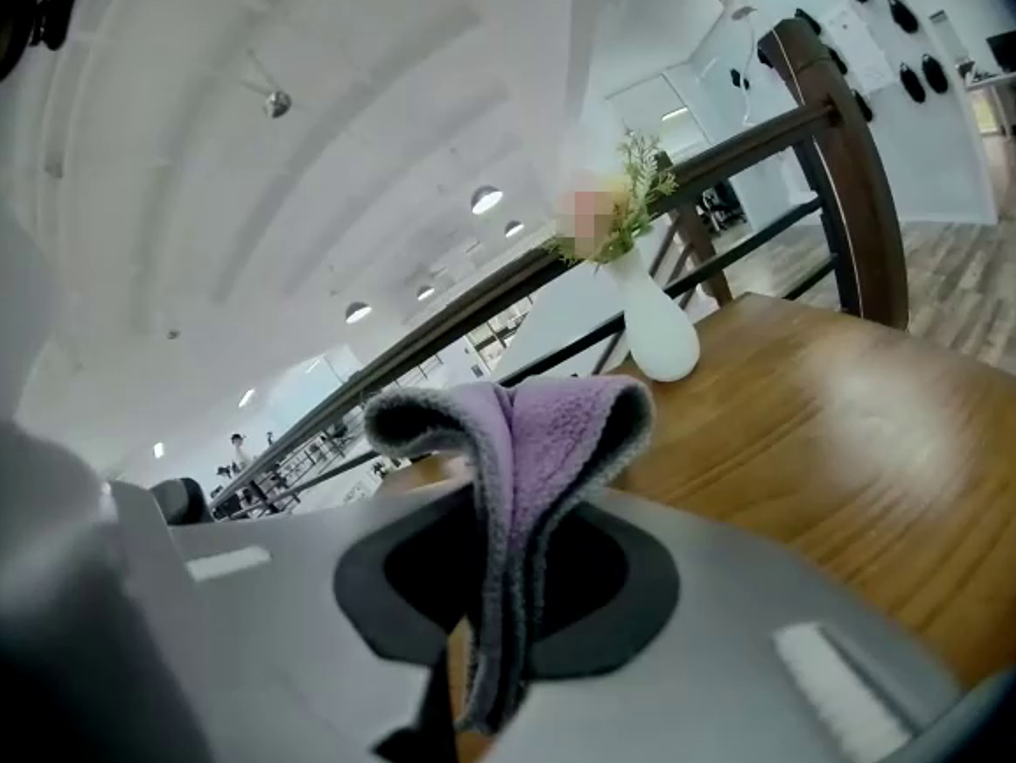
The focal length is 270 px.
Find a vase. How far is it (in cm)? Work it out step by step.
Position in the image: (661, 333)
Edges: (625, 331), (676, 302)
Size in the image = √((676 − 625)² + (331 − 302)²) = 59 px
Physical size ≈ 9.9 cm
Distance from the camera = focal length × physical size ÷ size in the image = 270 × 9.9 ÷ 59 = 45.3 cm
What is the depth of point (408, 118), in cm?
315.9
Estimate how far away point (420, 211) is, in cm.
554.7
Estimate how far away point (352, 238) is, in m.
5.025
